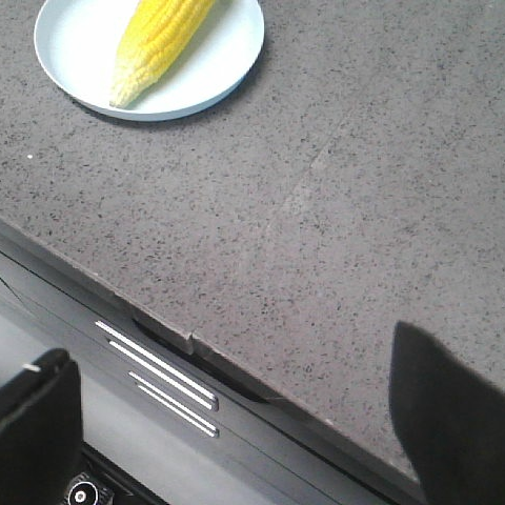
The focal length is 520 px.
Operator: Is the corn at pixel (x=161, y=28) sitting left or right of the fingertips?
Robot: Left
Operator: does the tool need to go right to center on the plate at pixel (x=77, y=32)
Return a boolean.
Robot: False
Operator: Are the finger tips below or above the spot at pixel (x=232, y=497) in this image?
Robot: Above
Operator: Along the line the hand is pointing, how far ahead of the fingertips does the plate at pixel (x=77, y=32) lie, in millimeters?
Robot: 371mm
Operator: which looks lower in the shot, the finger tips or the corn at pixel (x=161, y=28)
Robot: The finger tips
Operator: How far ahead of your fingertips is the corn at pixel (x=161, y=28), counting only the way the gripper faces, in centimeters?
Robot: 32.2cm
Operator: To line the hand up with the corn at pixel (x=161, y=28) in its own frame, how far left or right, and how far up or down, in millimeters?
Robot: Left: 56mm; up: 82mm
